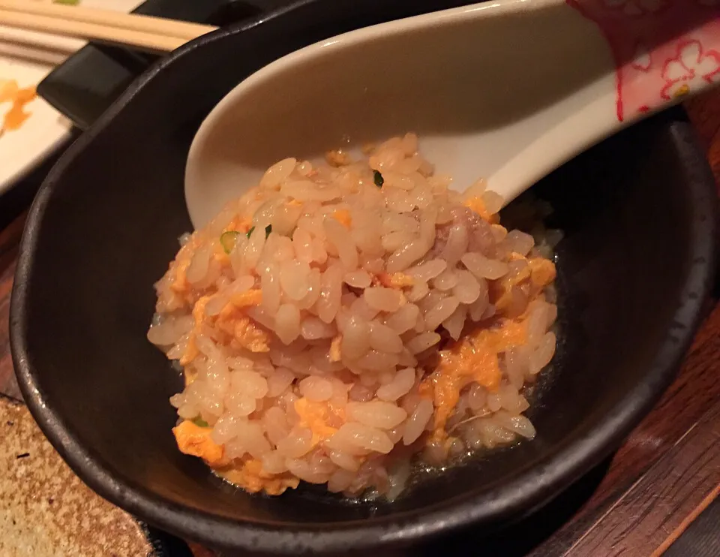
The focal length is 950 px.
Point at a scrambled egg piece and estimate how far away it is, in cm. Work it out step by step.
Location: (470, 367)
Edges: (433, 439), (514, 320)
Apparent size = sqrt((514 - 433)**2 + (439 - 320)**2) = 144 px
Real size ~ 2.4 cm
Depth = focal length * real size / apparent size = 950 * 2.4 / 144 = 15.8 cm
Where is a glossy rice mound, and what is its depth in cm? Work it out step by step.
Location: (355, 326)
Edges: (181, 365), (553, 278)
Apparent size = sqrt((553 - 181)**2 + (365 - 278)**2) = 382 px
Real size ~ 6.3 cm
Depth = focal length * real size / apparent size = 950 * 6.3 / 382 = 15.7 cm
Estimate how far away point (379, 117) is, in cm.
17.8
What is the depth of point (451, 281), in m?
0.15
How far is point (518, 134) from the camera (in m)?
0.17
